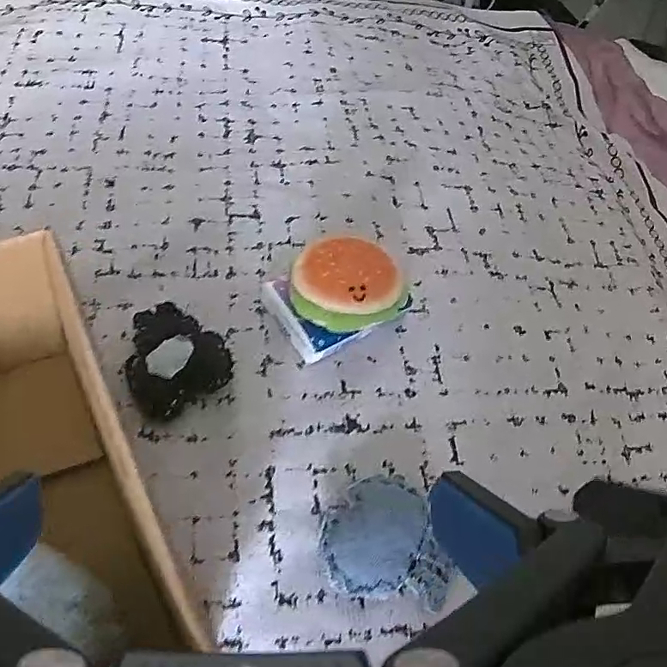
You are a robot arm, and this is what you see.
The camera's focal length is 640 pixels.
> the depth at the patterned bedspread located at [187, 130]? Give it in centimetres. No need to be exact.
49 centimetres
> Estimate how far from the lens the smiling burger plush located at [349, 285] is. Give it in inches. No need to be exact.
13 inches
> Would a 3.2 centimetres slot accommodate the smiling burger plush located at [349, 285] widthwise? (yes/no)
no
